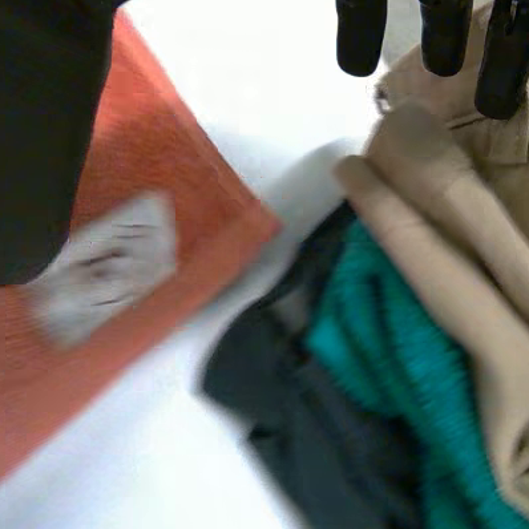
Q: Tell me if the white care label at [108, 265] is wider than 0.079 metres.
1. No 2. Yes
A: 1
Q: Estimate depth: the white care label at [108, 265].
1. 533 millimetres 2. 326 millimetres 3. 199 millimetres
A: 3
